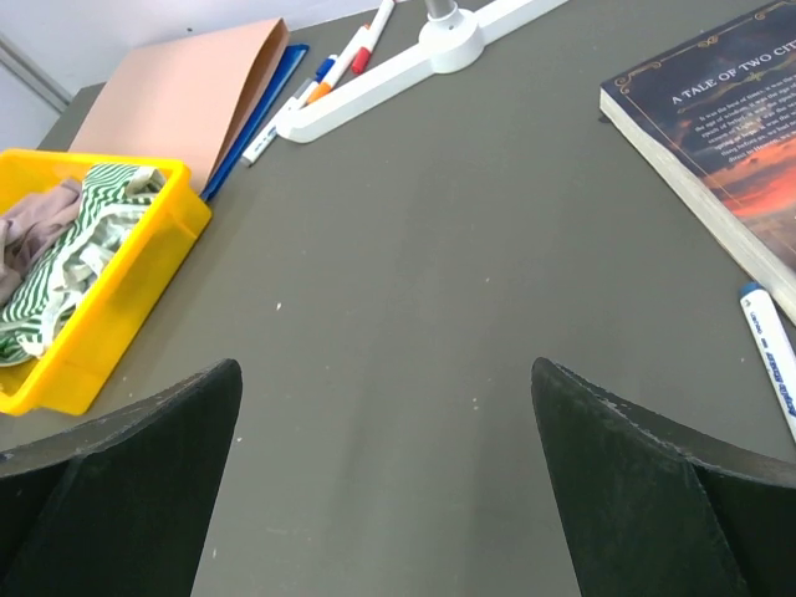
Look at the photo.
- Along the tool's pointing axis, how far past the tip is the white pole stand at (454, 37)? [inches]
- The axial distance from the jaws to the white pole stand at (454, 37) is 15.2 in.
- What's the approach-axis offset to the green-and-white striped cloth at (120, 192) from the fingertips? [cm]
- The forward distance from the fingertips along the approach axis to the green-and-white striped cloth at (120, 192) is 27.6 cm.
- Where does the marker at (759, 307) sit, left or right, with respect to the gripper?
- To reach the marker at (759, 307), the hand has to go right.
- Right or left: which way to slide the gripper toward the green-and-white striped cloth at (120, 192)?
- For alignment with the green-and-white striped cloth at (120, 192), the direction of travel is left.
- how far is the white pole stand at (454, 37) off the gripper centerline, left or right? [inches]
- The TCP must translate sideways to align with the white pole stand at (454, 37), by 2.2 in to the right.
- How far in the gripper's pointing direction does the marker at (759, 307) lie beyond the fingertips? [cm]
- The forward offset of the marker at (759, 307) from the gripper's fingertips along the tool axis is 7.8 cm.
